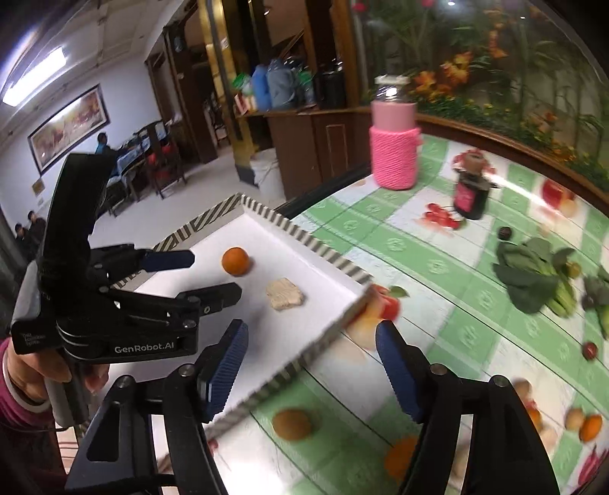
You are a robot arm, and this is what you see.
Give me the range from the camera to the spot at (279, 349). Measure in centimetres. 19 centimetres.
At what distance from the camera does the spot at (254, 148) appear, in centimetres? 185 centimetres.
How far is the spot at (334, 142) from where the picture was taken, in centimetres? 127 centimetres.
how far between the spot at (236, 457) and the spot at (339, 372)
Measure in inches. 4 inches.
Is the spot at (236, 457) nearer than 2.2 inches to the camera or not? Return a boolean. False
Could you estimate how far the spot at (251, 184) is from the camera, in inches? 87 inches.
